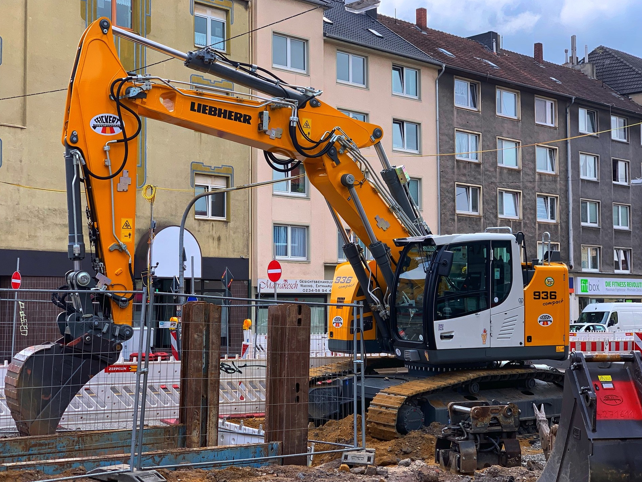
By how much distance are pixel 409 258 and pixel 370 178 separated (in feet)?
4.34

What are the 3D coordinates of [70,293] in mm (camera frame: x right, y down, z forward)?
(-2655, 557, 8187)

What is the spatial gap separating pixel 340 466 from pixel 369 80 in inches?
1025

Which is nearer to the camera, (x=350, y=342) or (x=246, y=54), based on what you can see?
(x=350, y=342)

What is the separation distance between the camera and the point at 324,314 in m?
11.0

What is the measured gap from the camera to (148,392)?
10.6 metres

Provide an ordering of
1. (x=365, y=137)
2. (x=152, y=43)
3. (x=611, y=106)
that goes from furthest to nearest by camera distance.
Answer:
(x=611, y=106) → (x=365, y=137) → (x=152, y=43)

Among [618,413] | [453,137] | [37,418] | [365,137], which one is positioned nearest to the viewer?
[618,413]

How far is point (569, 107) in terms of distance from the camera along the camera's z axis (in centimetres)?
4128

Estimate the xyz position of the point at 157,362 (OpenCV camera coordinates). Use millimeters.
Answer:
(-2037, 1515, 9656)

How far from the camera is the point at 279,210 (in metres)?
29.7

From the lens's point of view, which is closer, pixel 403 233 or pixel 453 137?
pixel 403 233

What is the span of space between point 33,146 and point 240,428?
17.4 meters

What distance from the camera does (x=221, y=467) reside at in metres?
7.66

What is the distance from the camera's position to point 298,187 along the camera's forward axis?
100 feet

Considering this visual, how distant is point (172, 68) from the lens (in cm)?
2719

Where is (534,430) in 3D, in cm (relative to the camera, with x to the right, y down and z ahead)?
(329, 291, 1192)

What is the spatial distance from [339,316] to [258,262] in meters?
16.5

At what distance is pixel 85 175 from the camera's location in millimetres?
8765

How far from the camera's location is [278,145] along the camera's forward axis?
34.4ft

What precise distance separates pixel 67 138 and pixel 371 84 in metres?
25.3

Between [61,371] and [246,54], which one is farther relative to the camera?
[246,54]

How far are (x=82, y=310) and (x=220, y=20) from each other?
876 inches
